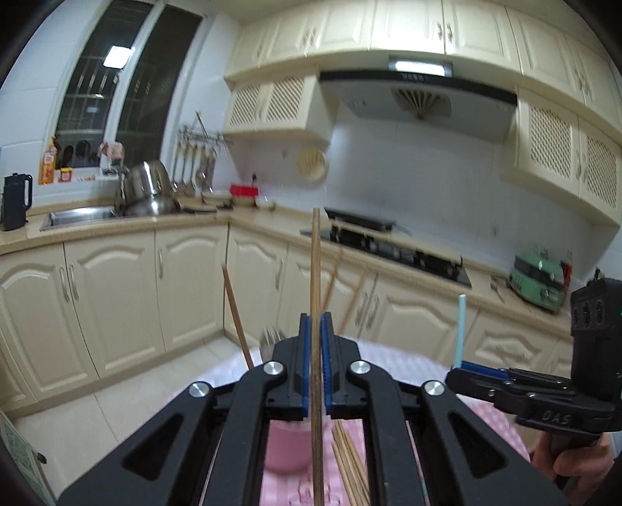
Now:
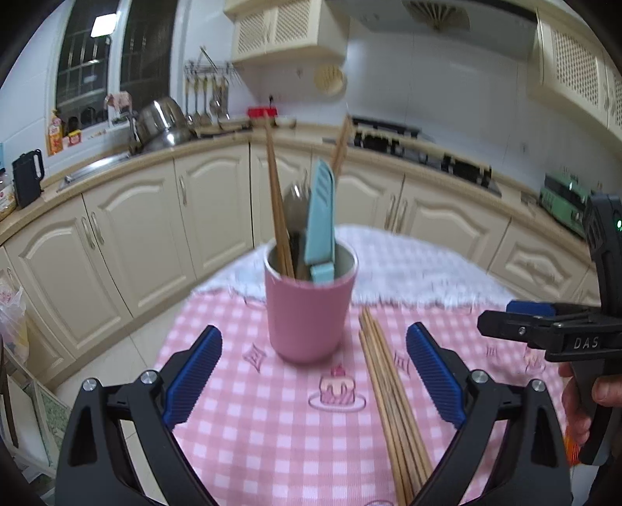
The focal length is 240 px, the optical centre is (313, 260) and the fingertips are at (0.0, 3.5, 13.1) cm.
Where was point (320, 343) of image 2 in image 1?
[299, 455]
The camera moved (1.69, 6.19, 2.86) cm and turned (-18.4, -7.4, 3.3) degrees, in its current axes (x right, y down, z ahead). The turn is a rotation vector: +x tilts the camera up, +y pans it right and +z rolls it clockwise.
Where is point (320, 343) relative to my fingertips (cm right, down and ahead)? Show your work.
Same point in image 1: (299, 455)
Lens distortion: too large to triangulate
Depth ≈ 21.6 cm
Right of the camera ≈ 0.7 cm
Down from the camera ≈ 7.8 cm
Offset = (right, down, depth) − fingertips = (0.7, 7.8, 21.6) − (0.0, 3.5, 13.1) = (0.7, 4.3, 8.5) cm
Would the fingertips close on that exact spot? no
